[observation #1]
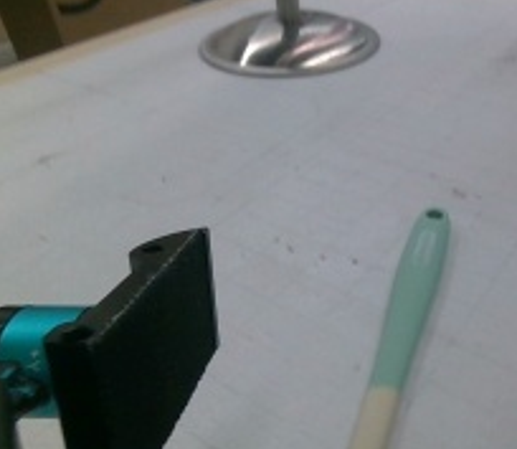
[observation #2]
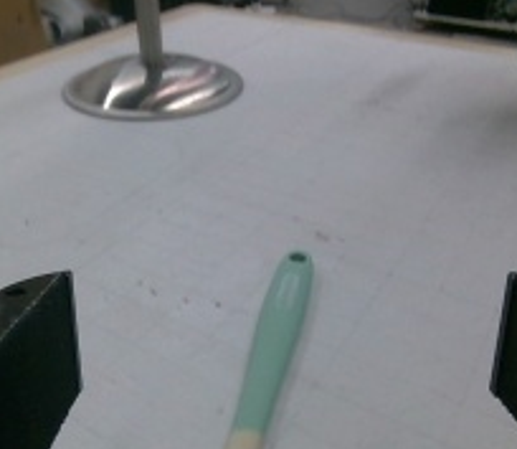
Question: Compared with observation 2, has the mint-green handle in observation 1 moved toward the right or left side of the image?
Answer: right

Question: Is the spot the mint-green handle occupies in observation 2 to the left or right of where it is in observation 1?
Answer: left

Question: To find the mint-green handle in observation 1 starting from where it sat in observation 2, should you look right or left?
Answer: right

